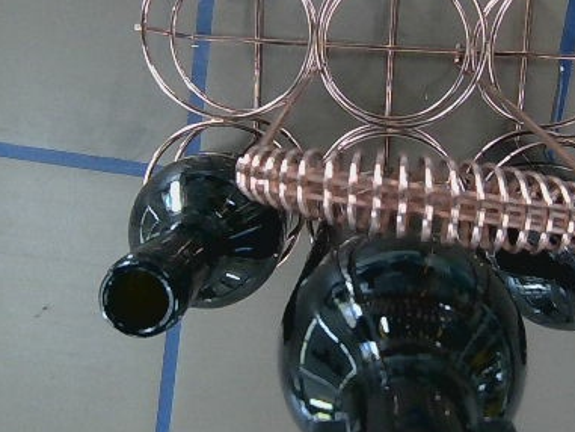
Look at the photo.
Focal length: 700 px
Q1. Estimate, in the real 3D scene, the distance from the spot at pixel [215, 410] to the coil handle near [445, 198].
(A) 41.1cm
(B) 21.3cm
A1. A

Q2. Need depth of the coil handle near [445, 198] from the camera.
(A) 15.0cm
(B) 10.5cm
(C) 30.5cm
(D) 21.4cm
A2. A

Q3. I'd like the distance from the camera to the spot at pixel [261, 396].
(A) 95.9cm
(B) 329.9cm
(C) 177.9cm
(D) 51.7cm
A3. D

